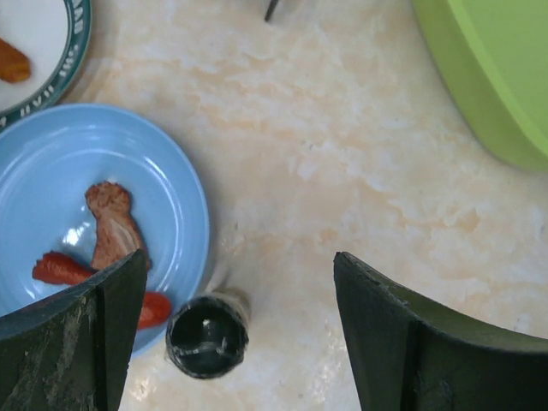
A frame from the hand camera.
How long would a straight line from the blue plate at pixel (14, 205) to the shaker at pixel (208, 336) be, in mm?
212 mm.
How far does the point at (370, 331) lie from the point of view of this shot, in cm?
10.8 cm.
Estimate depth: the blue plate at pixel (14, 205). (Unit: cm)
28.2 cm.
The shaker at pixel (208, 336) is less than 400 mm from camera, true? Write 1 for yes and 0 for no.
1
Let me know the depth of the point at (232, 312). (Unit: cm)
18.5 cm.
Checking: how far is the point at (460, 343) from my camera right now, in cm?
6.5 cm.
